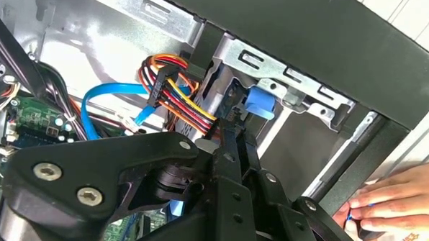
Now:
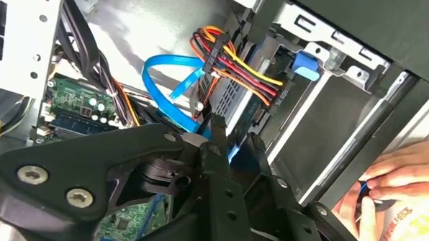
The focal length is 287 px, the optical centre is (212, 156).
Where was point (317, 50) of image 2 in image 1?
[272, 86]
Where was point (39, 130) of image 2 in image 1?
[1, 150]
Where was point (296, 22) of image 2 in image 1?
[241, 58]
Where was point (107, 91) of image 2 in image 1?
[65, 114]
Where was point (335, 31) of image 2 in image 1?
[287, 67]
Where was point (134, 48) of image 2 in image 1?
[105, 67]
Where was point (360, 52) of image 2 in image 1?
[320, 90]
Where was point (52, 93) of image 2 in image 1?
[17, 112]
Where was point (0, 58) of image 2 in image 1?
out of view
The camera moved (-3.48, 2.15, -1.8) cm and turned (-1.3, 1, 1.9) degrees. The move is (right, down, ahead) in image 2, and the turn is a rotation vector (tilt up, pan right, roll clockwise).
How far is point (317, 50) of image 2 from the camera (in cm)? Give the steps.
In image 1: (272, 86)
Lens distortion: small
Without the rotation = (272, 86) rotated by (1.3, -1, -1.9) degrees = (265, 77)
Shift in x = 265 - 317 = -52 px
Pixels from centre = 265 - 212 = 53 px
Depth = (focal length * move right - pixels from centre * move ahead) / shift = (287 * (-3.48) - 53 * (-1.8)) / (-52) = (-998.76 - (-95.4)) / (-52) = -903.36 / (-52) = 17.4 cm
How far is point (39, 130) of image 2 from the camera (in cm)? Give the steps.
In image 1: (1, 150)
Lens distortion: small
Without the rotation = (1, 150) rotated by (1.3, -1, -1.9) degrees = (-7, 151)
Shift in x = -7 - 39 = -46 px
Pixels from centre = -7 - 212 = -219 px
Depth = (focal length * move right - pixels from centre * move ahead) / shift = (287 * (-3.48) - (-219) * (-1.8)) / (-46) = (-998.76 - 394.2) / (-46) = -1392.96 / (-46) = 30.3 cm
